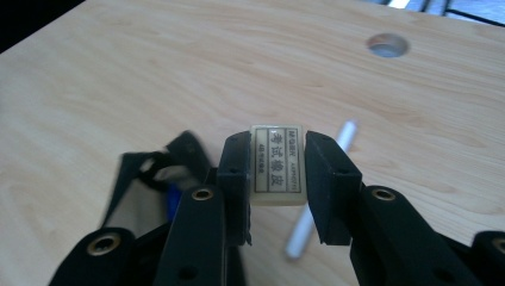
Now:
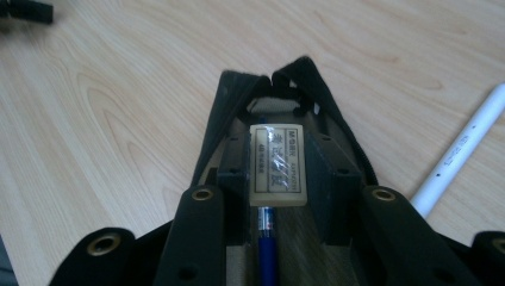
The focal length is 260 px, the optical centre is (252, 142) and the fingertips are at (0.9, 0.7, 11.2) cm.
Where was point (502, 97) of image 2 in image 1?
[349, 130]
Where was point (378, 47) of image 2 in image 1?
[262, 106]
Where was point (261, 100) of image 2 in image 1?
[170, 168]
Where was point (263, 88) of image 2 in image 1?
[164, 159]
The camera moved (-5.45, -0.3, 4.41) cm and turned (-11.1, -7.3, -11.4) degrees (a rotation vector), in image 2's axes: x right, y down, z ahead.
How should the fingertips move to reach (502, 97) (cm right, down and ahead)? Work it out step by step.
Same point in image 1: (349, 130)
Lens distortion: small
With the camera's turn undone = (349, 130) rotated by (11.1, 7.3, 11.4) degrees = (397, 101)
Disparity in x = 397 − 502 = -105 px
Pixels from centre = 397 − 252 = 145 px
Depth = (focal length × move right − pixels from centre × move ahead) / disparity = (260 × (-5.45) − 145 × 4.41) / (-105) = (-1417 − 639.45) / (-105) = -2056.45 / (-105) = 19.6 cm
Right of the camera ≈ 19.0 cm
Down from the camera ≈ -3.5 cm
Offset = (right, down, depth) − fingertips = (19.0, -3.5, 19.6) − (0.9, 0.7, 11.2) = (18.1, -4.2, 8.4) cm
Would closing now pinch that exact spot? no
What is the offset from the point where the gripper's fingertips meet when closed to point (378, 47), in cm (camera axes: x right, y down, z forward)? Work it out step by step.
Same point in image 1: (262, 106)
Lens distortion: small
With the camera's turn undone = (262, 106) rotated by (11.1, 7.3, 11.4) degrees = (309, 58)
Disparity in x = 309 − 378 = -69 px
Pixels from centre = 309 − 252 = 57 px
Depth = (focal length × move right − pixels from centre × move ahead) / disparity = (260 × (-5.45) − 57 × 4.41) / (-69) = (-1417 − 251.37) / (-69) = -1668.37 / (-69) = 24.2 cm
Right of the camera ≈ 11.8 cm
Down from the camera ≈ -9.0 cm
Offset = (right, down, depth) − fingertips = (11.8, -9.0, 24.2) − (0.9, 0.7, 11.2) = (10.9, -9.7, 13.0) cm
Would closing now pinch that exact spot? no
